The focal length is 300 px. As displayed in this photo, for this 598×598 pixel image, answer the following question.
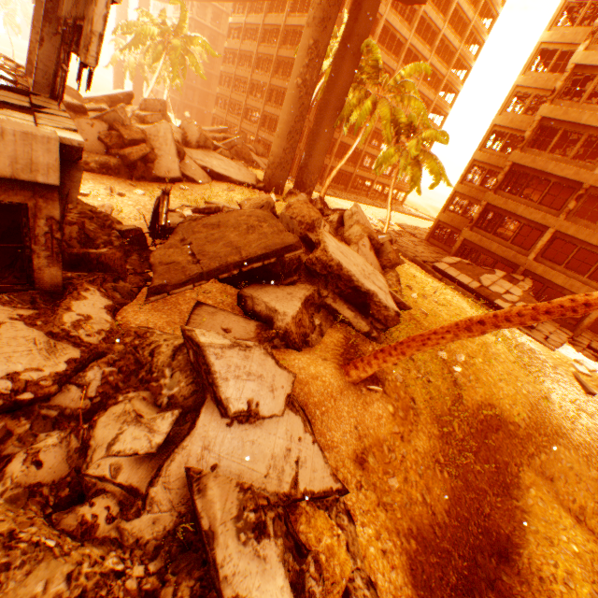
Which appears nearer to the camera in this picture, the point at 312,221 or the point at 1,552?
the point at 1,552

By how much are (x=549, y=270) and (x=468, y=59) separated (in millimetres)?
38283

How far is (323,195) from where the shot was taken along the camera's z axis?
25.6m

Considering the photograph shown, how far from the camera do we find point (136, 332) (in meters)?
5.51

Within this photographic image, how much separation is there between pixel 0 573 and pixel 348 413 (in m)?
5.32

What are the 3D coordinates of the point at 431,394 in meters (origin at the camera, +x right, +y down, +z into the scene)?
(3.92, 2.84, 8.87)

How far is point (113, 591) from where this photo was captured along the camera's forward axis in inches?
107

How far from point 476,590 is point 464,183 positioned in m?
30.8

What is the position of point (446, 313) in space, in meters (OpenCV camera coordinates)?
(6.60, 0.65, 13.41)

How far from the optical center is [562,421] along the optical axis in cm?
1161

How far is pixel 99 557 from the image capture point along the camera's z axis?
9.45 ft

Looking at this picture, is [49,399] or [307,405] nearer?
[49,399]

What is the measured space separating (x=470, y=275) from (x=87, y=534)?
23.7m

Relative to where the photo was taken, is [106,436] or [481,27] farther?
[481,27]

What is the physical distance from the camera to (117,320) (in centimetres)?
576

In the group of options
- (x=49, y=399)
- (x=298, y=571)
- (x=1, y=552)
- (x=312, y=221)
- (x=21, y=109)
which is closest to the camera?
(x=1, y=552)

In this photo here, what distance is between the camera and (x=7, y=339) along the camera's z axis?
4.18 m

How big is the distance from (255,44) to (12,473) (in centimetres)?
5121

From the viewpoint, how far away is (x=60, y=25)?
6.89 metres

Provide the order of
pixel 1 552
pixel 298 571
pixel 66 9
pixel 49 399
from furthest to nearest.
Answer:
pixel 66 9 > pixel 49 399 > pixel 298 571 > pixel 1 552

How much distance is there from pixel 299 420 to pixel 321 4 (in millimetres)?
22045

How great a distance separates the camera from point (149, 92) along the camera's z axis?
33438 millimetres

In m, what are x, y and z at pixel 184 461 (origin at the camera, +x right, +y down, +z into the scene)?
(-1.46, 2.07, 3.82)
